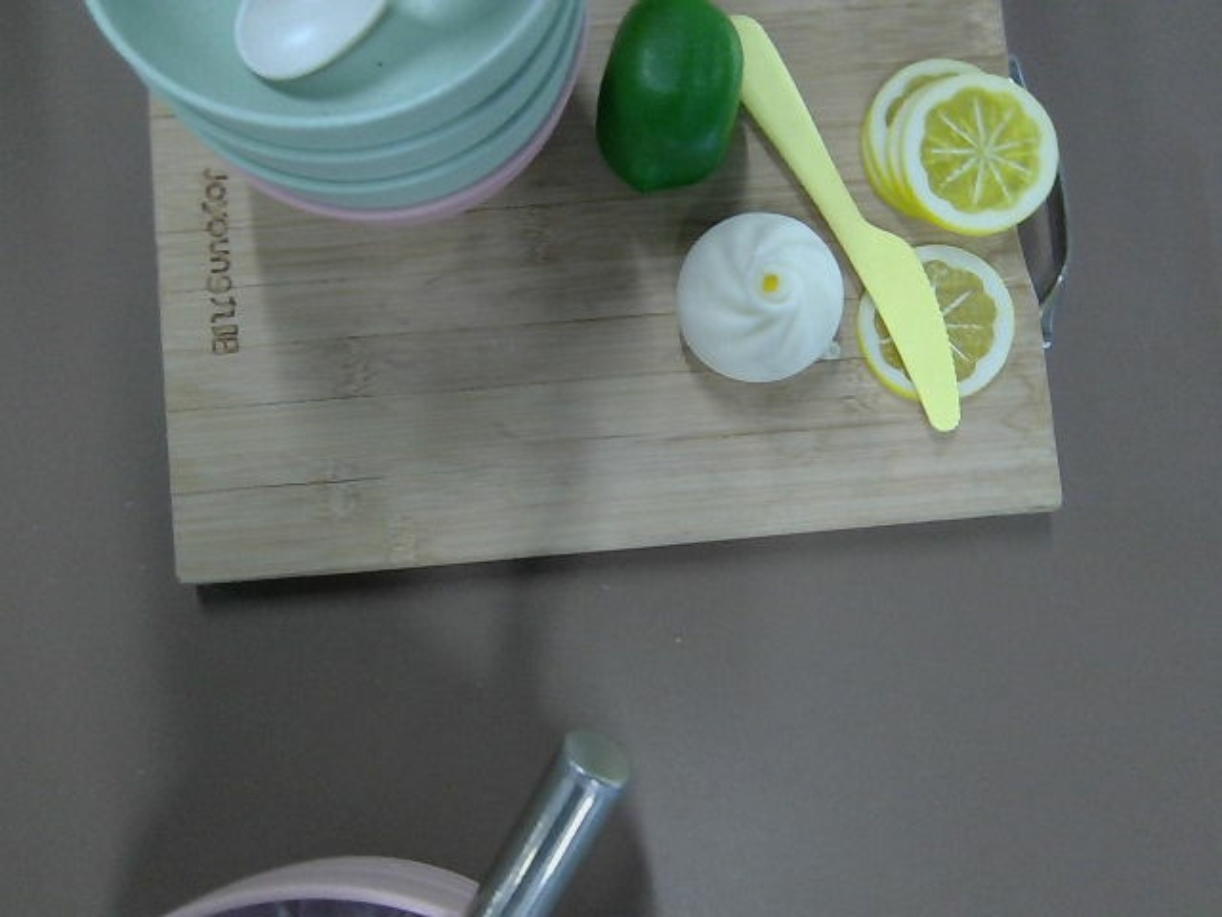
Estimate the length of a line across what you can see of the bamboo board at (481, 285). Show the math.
Actual span ≈ 32.3 cm
Opposite edges: (160, 314), (1016, 238)
Span in the image = √((1016 − 160)² + (314 − 238)²) = 859 px
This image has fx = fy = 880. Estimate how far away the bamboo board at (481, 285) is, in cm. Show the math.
Distance from the camera = focal length × actual span ÷ span in the image = 880 × 32.3 ÷ 859 = 33.1 cm
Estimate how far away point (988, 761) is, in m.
0.338
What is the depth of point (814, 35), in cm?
33.9
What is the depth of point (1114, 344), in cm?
34.6
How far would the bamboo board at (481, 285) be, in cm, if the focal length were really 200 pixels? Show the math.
Distance from the camera = focal length × actual span ÷ span in the image = 200 × 32.3 ÷ 859 = 7.5 cm
